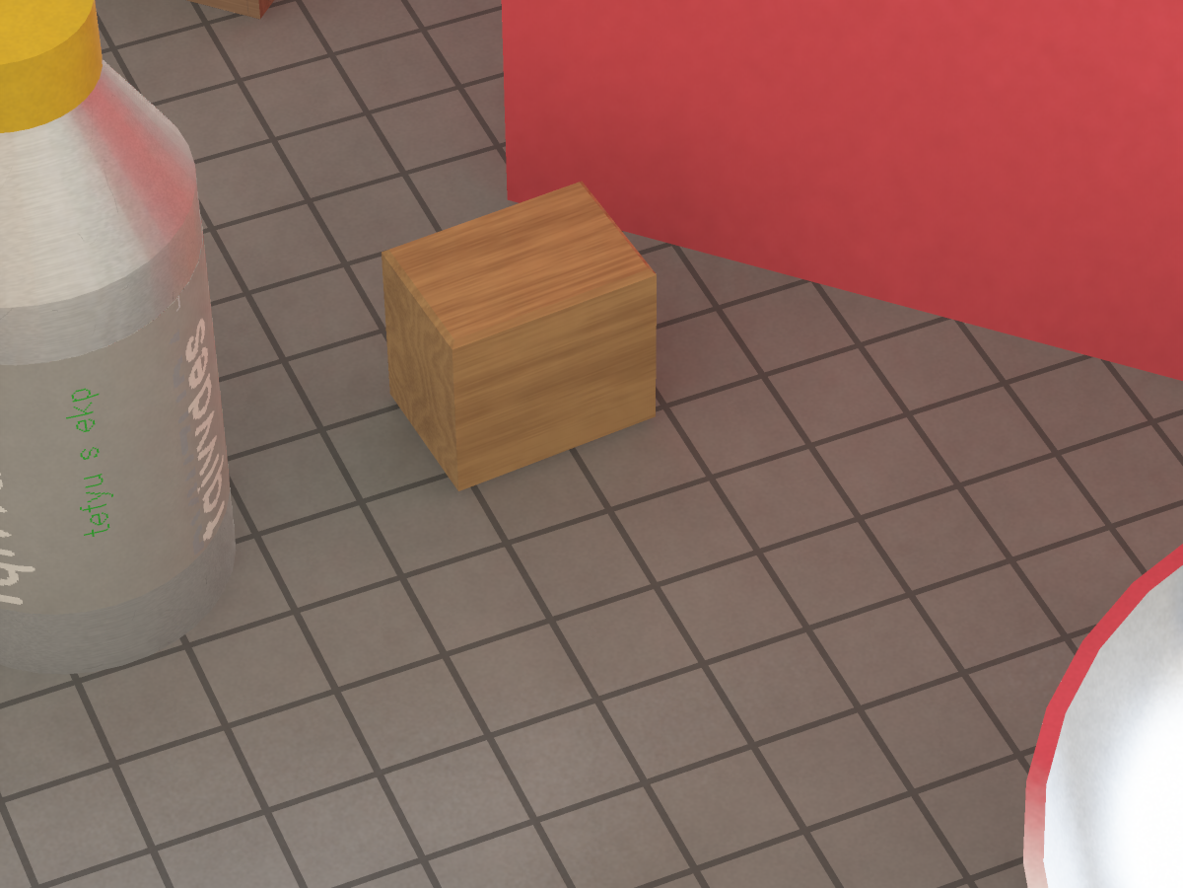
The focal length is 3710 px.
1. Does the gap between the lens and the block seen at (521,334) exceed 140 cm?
No
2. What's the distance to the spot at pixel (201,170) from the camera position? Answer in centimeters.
70.9 cm
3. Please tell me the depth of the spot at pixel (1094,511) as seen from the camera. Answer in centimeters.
64.5 cm
